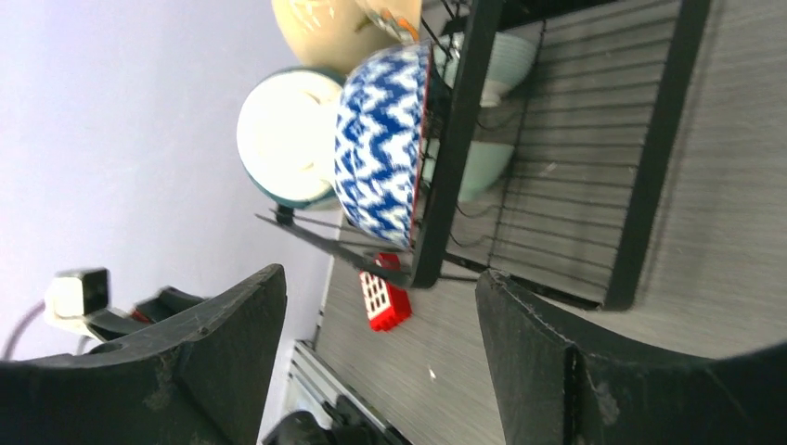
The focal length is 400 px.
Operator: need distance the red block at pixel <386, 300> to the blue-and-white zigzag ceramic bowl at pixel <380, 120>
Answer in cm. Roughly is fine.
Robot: 42 centimetres
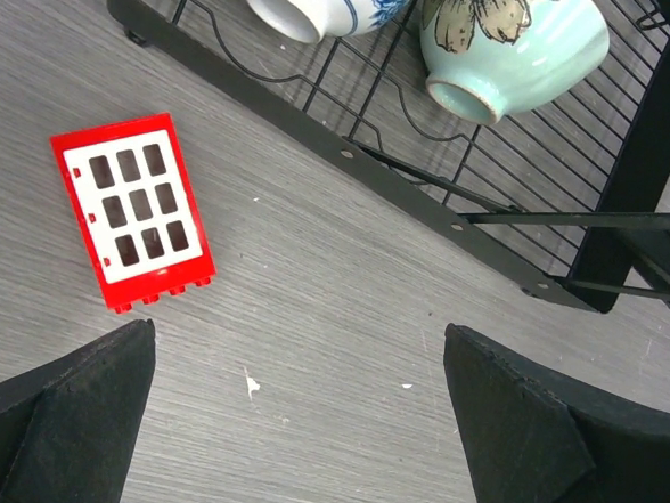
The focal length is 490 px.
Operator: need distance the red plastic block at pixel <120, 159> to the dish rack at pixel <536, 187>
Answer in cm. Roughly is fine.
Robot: 34 centimetres
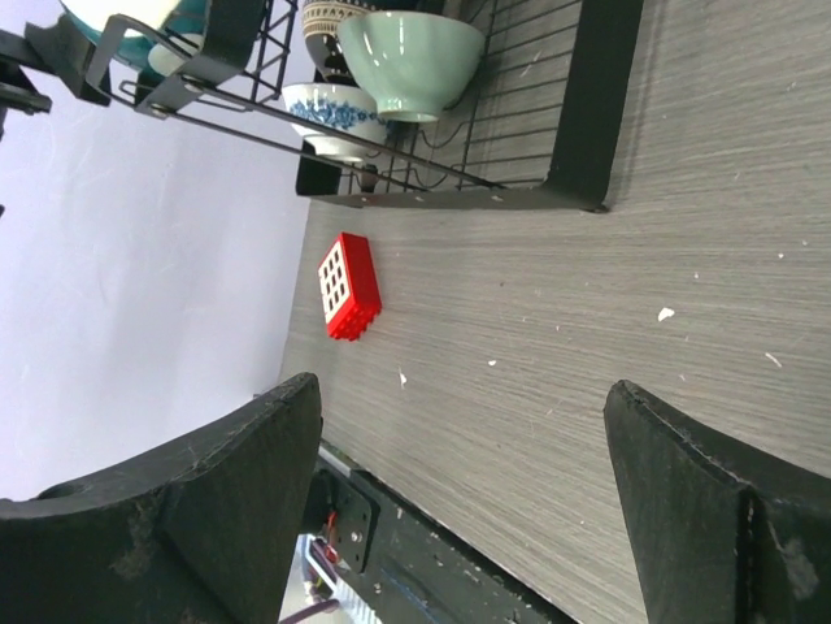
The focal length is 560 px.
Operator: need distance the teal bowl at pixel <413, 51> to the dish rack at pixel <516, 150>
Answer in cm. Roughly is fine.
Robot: 10 centimetres
